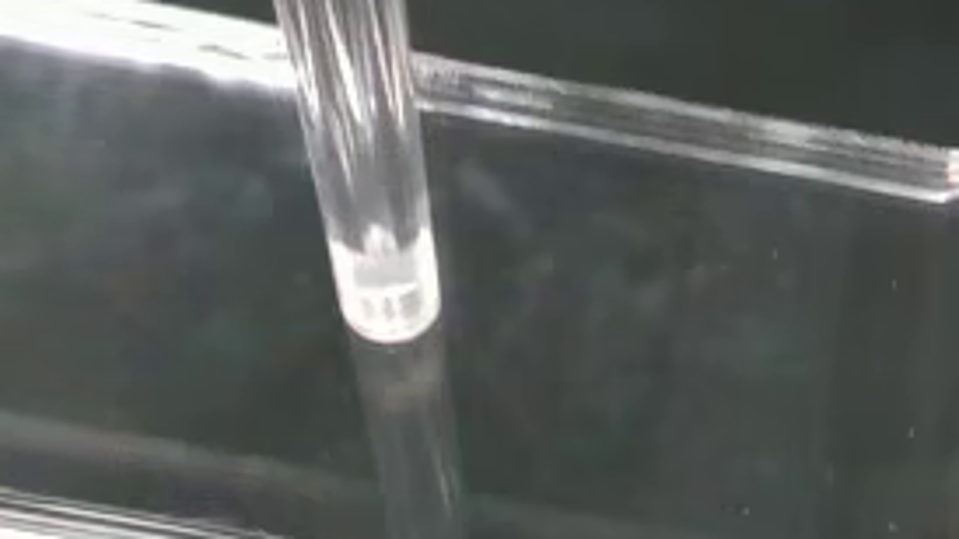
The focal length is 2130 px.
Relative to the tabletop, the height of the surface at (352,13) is 95 mm.
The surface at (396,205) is 47 mm above the tabletop.
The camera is 318 mm above the tabletop.
